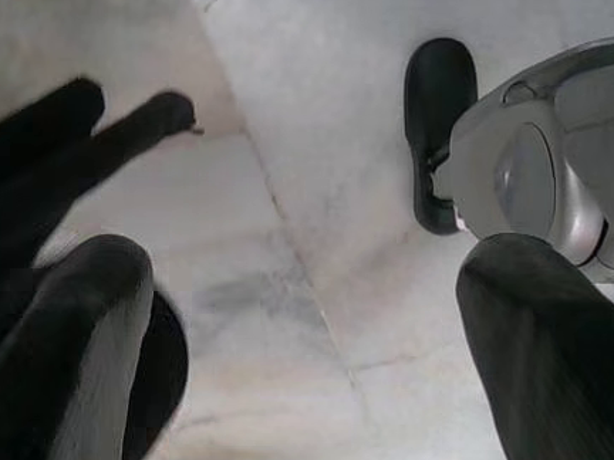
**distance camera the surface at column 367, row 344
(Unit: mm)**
about 641 millimeters

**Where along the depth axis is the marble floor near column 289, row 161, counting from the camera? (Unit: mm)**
about 596 millimeters

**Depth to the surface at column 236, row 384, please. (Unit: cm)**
about 66.9 centimeters

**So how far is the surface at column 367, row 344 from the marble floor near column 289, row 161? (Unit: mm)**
about 220 millimeters

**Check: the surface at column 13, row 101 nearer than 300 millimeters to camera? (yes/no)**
no

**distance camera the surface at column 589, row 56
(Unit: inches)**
about 10.6 inches

